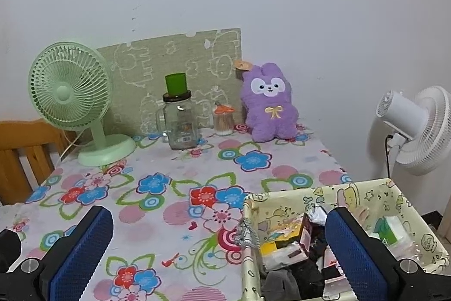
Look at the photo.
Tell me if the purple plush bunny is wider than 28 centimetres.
no
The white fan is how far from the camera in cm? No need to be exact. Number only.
61
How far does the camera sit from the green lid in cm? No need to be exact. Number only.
63
